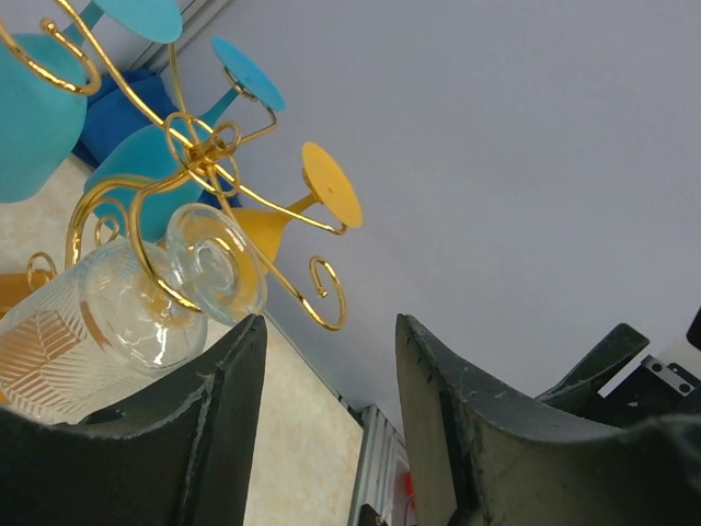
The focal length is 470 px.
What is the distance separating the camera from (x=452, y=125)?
0.702 m

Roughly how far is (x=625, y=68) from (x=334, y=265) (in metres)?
0.513

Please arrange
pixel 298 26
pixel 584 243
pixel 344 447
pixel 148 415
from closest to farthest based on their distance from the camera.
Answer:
pixel 148 415 → pixel 298 26 → pixel 584 243 → pixel 344 447

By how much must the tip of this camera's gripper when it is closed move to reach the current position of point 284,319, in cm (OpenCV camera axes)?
(-12.0, 8.8, 74.6)

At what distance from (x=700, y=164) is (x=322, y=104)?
1.770 feet

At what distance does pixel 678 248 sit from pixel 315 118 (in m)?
0.582

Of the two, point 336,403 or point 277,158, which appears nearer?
point 277,158

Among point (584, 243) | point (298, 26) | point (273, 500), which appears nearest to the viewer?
point (273, 500)

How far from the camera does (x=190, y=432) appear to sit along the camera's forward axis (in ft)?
0.224

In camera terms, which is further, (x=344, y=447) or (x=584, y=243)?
(x=344, y=447)

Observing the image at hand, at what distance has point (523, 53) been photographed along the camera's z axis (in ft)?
2.113

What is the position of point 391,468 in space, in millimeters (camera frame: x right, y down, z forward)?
(76, 389, 896)

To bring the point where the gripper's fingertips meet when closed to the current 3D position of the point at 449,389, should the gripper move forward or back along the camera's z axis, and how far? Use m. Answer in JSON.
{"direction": "back", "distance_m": 0.063}

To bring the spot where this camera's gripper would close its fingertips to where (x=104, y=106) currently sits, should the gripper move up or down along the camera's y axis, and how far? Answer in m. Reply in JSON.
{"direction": "up", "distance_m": 0.228}

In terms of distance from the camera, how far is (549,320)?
816 millimetres

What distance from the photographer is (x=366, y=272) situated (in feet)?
2.738

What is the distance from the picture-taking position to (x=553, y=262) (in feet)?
2.525

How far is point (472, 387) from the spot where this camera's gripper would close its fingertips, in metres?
0.068

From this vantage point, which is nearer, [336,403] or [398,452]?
[336,403]

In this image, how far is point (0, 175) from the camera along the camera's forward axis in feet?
0.911

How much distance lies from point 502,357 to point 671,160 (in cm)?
40.7

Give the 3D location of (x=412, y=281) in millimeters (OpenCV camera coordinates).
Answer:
(106, 31, 827)

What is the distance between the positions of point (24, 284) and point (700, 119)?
84.2 centimetres

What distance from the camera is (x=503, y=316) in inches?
32.63

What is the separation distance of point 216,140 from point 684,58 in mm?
646

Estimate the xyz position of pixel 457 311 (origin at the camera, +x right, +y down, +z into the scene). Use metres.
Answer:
(0.186, 0.086, 0.839)

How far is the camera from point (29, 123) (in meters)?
0.264
